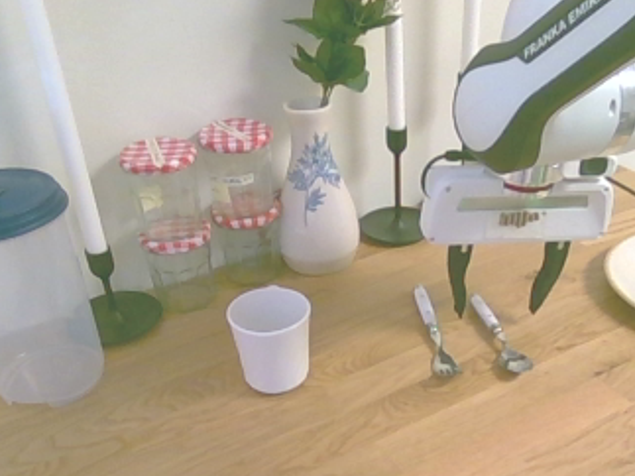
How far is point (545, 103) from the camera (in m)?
0.55
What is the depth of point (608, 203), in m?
0.79
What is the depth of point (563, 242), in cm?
82.7
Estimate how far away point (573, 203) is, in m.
0.79
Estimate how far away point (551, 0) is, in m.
0.65
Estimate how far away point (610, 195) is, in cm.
78.6
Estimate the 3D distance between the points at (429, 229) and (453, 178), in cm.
5.7
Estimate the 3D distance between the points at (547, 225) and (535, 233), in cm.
1.4
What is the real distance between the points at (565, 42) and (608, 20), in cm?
3.8
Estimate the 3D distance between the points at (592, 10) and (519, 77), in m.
0.08
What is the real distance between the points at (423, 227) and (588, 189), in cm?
17.1
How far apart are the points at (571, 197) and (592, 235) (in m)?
0.05
